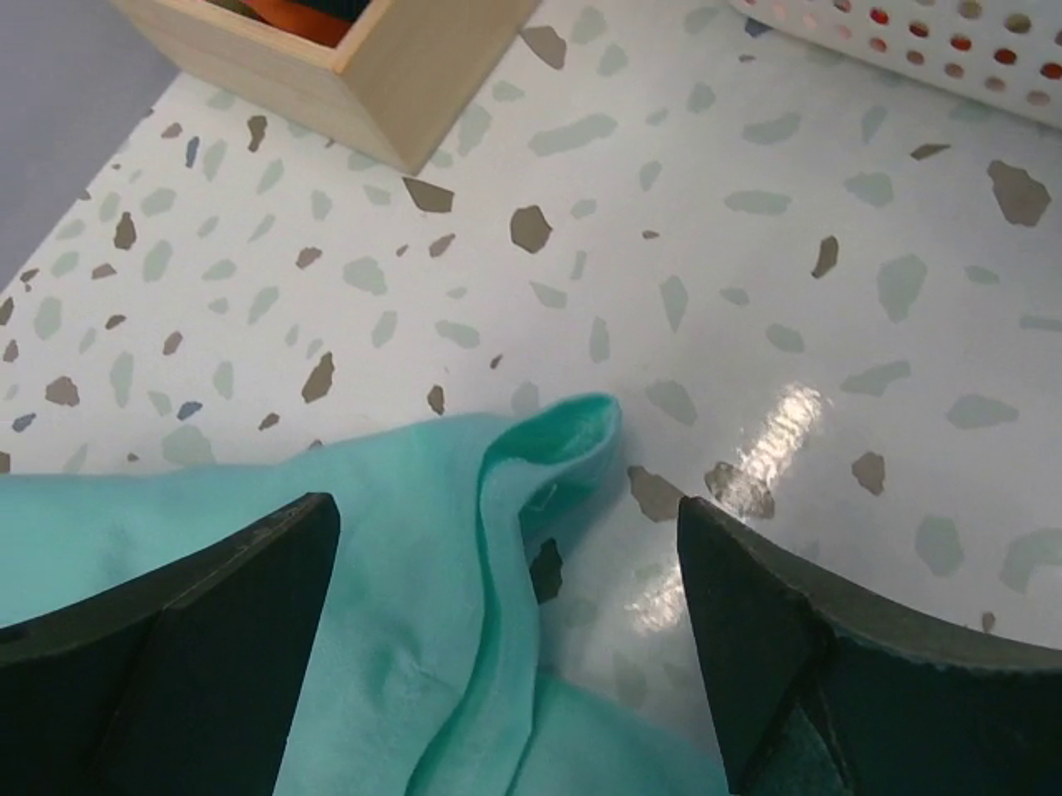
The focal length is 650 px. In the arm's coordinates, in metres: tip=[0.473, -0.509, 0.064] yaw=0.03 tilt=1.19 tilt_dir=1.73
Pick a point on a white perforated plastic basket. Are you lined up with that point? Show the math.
White perforated plastic basket: at (989, 50)
Spot straight below the gripper: (525, 518)
Error right in the image: about 0.123 m
Error up in the image: about 0.113 m
Image right, in the arm's axes = (cos(yaw), sin(yaw)) = (cos(0.03), sin(0.03)) = (1.000, 0.030)
Image up, in the arm's axes = (-sin(yaw), cos(yaw)) = (-0.030, 1.000)
Move = error right * image right + error up * image up = 0.123 * (1.000, 0.030) + 0.113 * (-0.030, 1.000) = (0.120, 0.117) m
Target = tip + move = (0.473, -0.509) + (0.120, 0.117) = (0.593, -0.392) m
Distance to move = sqrt(0.120^2 + 0.117^2) = 0.168 m
Lined up (within 0.02 m)? 0.168 >= 0.02, so no
